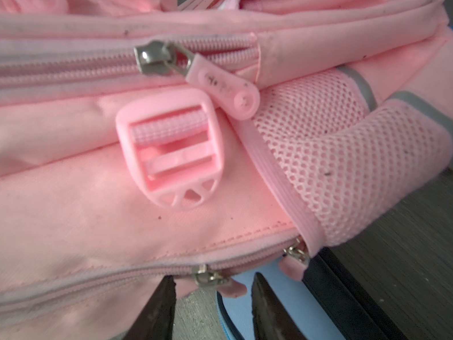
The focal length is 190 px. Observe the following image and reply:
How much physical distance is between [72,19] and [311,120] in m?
0.093

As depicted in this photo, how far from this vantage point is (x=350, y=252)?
195mm

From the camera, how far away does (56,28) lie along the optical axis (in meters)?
0.059

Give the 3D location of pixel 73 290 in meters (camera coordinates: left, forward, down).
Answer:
(0.061, 0.073, 0.045)

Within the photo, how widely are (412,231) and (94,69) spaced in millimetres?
267

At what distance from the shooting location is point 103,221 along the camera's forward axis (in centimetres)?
7.1

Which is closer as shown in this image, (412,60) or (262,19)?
(262,19)

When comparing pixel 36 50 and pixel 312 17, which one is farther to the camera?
pixel 312 17

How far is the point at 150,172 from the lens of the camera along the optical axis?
2.55 inches

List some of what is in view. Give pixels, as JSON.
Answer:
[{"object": "mesh side pocket", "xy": [338, 152]}]

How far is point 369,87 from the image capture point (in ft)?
0.324

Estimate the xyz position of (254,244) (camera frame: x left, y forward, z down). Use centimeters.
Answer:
(-1.2, 8.6, 3.1)

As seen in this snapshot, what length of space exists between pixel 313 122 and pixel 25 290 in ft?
0.422

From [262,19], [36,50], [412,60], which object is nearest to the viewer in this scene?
[36,50]

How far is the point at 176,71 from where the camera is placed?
6.7 cm

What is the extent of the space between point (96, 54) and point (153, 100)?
23 mm

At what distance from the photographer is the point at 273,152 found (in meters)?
0.080

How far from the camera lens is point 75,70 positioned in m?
0.061
